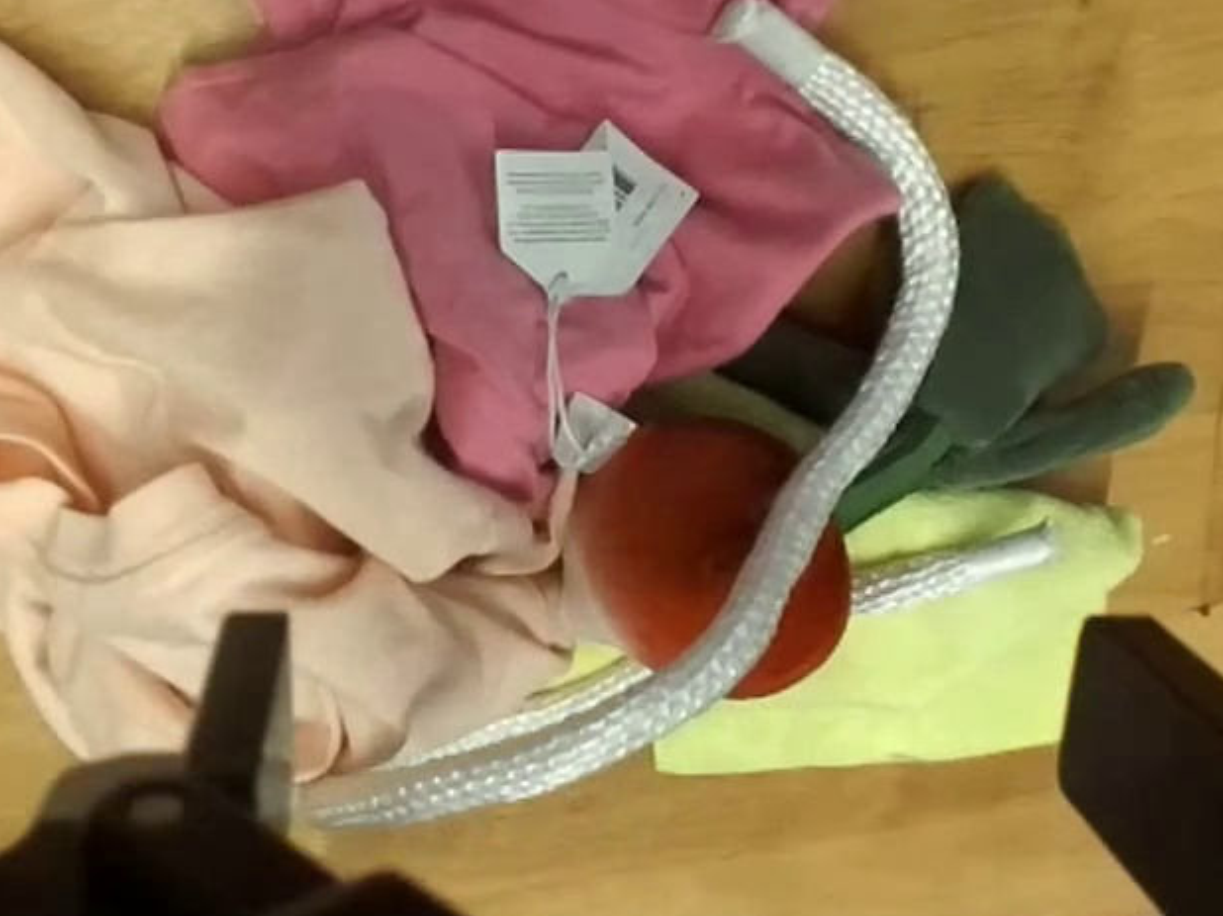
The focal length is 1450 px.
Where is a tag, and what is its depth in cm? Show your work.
Position in the image: (551, 184)
Opposite edges: (560, 152), (565, 289)
Apparent size = sqrt((565 - 560)^2 + (289 - 152)^2) = 137 px
Actual size: about 3.5 cm
Distance from the camera = focal length * actual size / apparent size = 1450 * 3.5 / 137 = 37.0 cm
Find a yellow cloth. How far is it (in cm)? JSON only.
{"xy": [937, 689], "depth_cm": 44.2}
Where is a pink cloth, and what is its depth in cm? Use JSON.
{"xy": [58, 382], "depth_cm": 39.7}
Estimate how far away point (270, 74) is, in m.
0.37
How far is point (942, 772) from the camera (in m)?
0.53
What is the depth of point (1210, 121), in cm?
42.0
